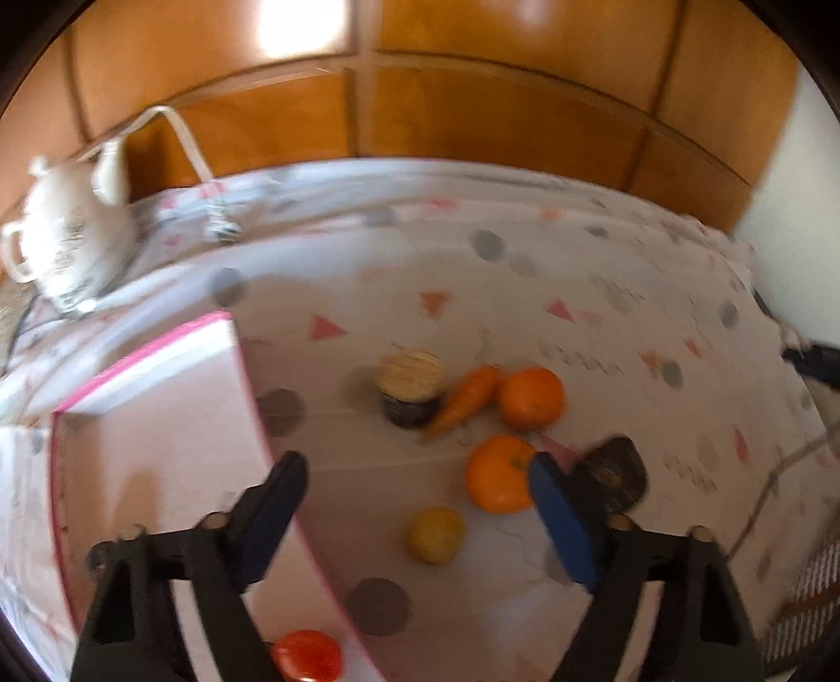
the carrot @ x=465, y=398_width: 0.02 m
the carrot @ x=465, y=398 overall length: 0.06 m
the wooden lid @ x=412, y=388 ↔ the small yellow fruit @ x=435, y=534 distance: 0.07 m
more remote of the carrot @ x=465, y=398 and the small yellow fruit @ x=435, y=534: The carrot
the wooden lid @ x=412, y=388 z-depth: 0.16 m
